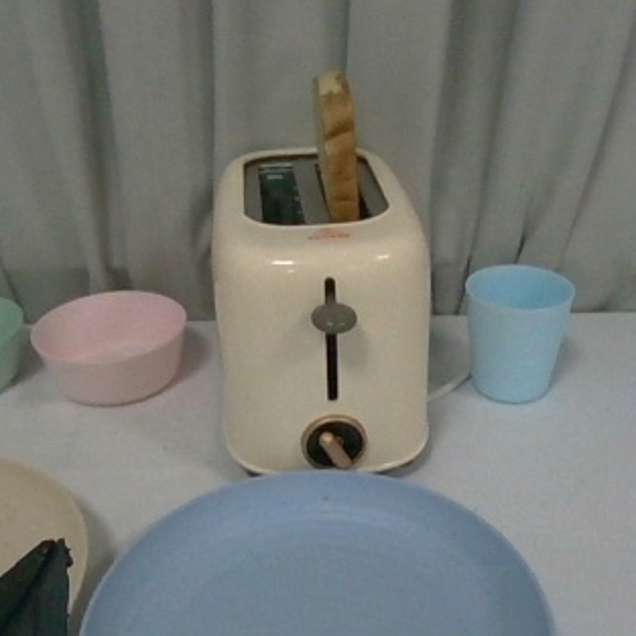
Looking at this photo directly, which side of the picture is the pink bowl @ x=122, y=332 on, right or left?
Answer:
Left.
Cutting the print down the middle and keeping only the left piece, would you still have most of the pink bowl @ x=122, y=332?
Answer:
Yes.
